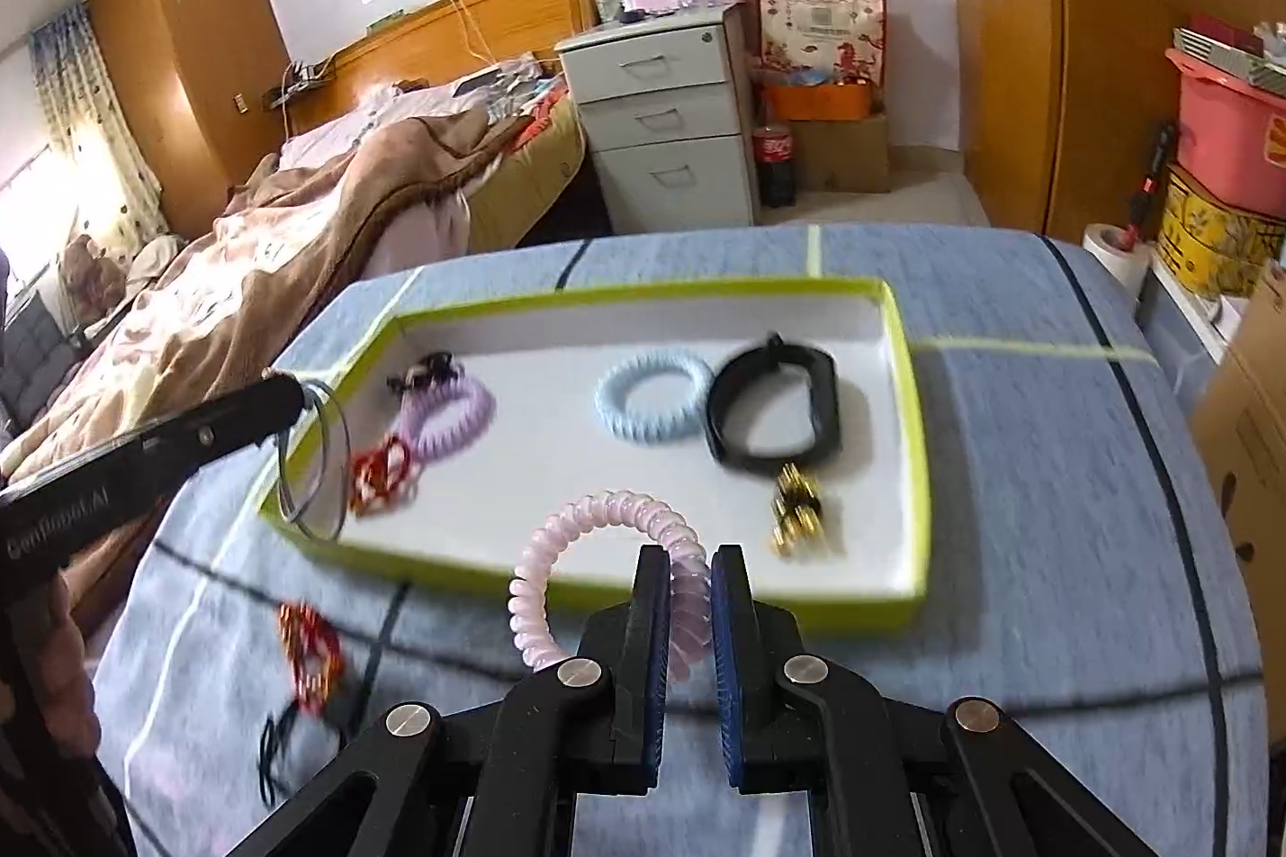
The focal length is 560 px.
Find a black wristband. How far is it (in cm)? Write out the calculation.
Position in the image: (750, 366)
Opposite edges: (706, 411), (838, 400)
Size in the image = √((838 − 706)² + (411 − 400)²) = 132 px
True size ≈ 5.2 cm
Distance = focal length × true size ÷ size in the image = 560 × 5.2 ÷ 132 = 22.1 cm
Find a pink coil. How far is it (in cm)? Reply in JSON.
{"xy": [616, 509], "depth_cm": 13.6}
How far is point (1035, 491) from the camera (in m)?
0.18
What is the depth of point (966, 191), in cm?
135.6
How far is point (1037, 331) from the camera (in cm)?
23.1
